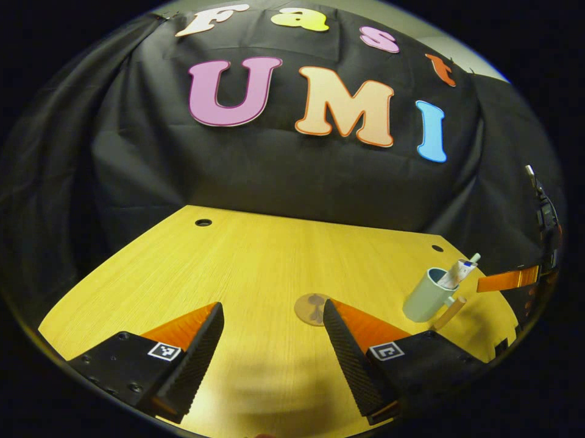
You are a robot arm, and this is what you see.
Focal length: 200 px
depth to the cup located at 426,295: 10 inches
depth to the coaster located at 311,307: 12 inches
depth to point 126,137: 18 inches
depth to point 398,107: 21 inches
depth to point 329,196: 26 inches
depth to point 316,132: 22 inches
